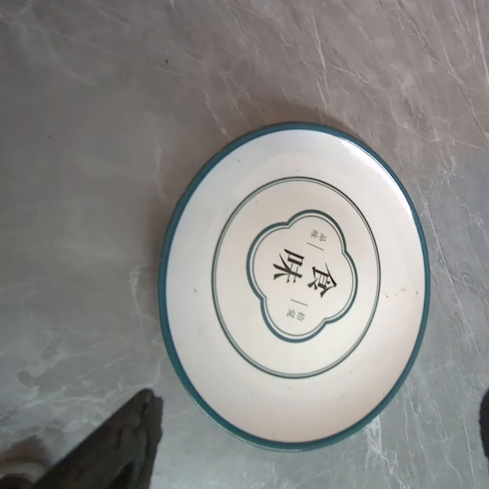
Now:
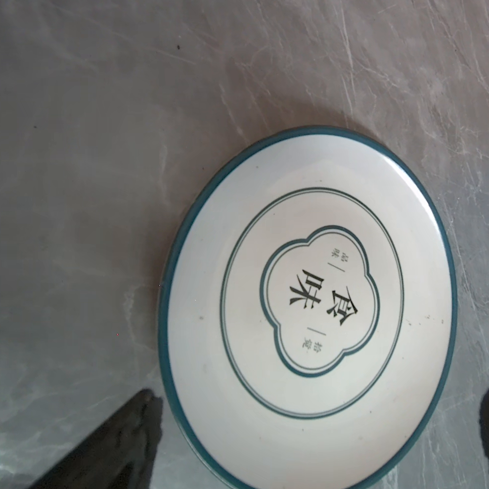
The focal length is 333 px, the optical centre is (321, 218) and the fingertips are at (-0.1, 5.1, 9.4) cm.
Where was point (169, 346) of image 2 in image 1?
[168, 314]
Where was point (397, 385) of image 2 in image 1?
[376, 349]
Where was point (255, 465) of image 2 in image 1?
[248, 415]
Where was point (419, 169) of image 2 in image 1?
[391, 157]
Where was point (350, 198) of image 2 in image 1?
[326, 185]
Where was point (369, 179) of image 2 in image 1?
[342, 168]
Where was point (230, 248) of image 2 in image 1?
[218, 231]
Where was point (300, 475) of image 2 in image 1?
[289, 424]
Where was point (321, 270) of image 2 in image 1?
[301, 249]
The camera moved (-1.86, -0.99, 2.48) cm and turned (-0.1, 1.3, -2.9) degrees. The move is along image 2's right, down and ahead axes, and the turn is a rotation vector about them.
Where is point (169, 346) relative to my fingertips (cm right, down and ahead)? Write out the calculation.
Match in image 1: (168, 314)
Lens distortion: small
With the camera's turn undone = (168, 314) rotated by (0.1, -1.3, 2.9) degrees = (154, 306)
Disparity in y = 306 - 346 = -40 px
Pixels from centre = 306 - 218 = 88 px
Depth = (focal length · move down - pixels from centre · move ahead) / disparity = (333 · (-0.99) - 88 · 2.48) / (-40) = (-329.67 - 218.24) / (-40) = -547.91 / (-40) = 13.7 cm
Right of the camera ≈ -6.3 cm
Down from the camera ≈ 4.9 cm
From the fingertips = (right, down, depth) - fingertips = (-6.3, 4.9, 13.7) - (-0.1, 5.1, 9.4) = (-6.2, -0.2, 4.3) cm
Would the fingertips close on that exact spot? no
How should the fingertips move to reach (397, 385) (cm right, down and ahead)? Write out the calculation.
Match in image 1: (376, 349)
Lens distortion: small
With the camera's turn undone = (376, 349) rotated by (0.1, -1.3, 2.9) degrees = (362, 350)
Disparity in x = 362 - 397 = -35 px
Pixels from centre = 362 - 321 = 41 px
Depth = (focal length · move right - pixels from centre · move ahead) / disparity = (333 · (-1.86) - 41 · 2.48) / (-35) = (-619.38 - 101.68) / (-35) = -721.06 / (-35) = 20.6 cm
Right of the camera ≈ 4.7 cm
Down from the camera ≈ 9.7 cm
From the fingertips = (right, down, depth) - fingertips = (4.7, 9.7, 20.6) - (-0.1, 5.1, 9.4) = (4.8, 4.6, 11.2) cm
Would the fingertips close on that exact spot? no
